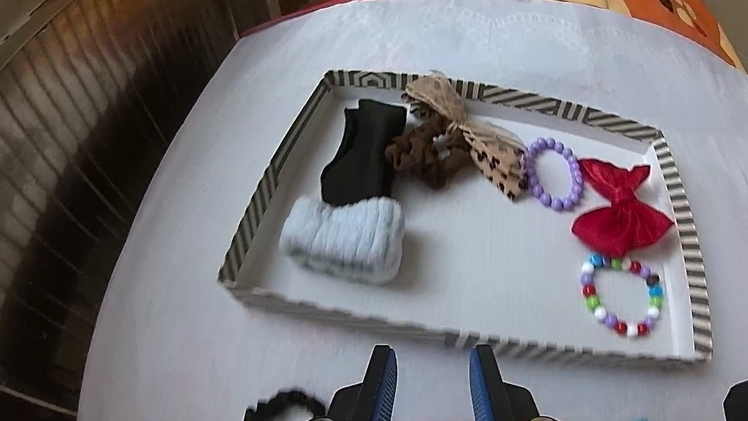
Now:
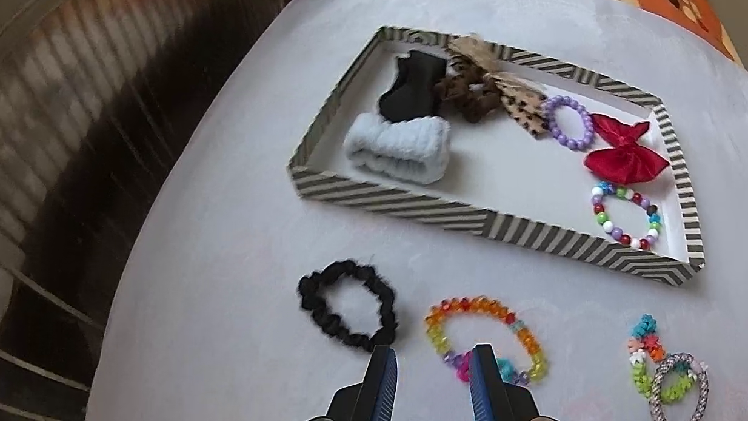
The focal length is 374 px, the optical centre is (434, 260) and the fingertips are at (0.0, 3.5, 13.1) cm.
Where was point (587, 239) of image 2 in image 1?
[572, 350]
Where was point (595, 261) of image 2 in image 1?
[583, 364]
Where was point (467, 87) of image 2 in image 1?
[428, 145]
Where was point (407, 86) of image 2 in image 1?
[354, 152]
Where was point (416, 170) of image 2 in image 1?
[363, 271]
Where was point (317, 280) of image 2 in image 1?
[263, 413]
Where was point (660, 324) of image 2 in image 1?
out of view
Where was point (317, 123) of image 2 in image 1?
[249, 215]
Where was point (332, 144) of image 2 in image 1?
[270, 235]
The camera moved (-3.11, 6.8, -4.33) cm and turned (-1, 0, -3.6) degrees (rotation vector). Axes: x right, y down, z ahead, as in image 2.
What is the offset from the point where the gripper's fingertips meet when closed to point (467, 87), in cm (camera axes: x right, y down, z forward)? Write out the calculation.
Match in image 1: (428, 145)
Lens distortion: too large to triangulate
Depth ≈ 31.5 cm
Right of the camera ≈ 3.0 cm
Down from the camera ≈ -15.8 cm
From the fingertips = (right, down, depth) − fingertips = (3.0, -15.8, 31.5) − (0.0, 3.5, 13.1) = (3.0, -19.3, 18.4) cm
Between the fingers? no
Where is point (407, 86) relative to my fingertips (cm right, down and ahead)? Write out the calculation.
Match in image 1: (354, 152)
Lens distortion: too large to triangulate
Depth ≈ 31.3 cm
Right of the camera ≈ -2.4 cm
Down from the camera ≈ -15.8 cm
From the fingertips = (right, down, depth) − fingertips = (-2.4, -15.8, 31.3) − (0.0, 3.5, 13.1) = (-2.4, -19.3, 18.2) cm
Between the fingers? no
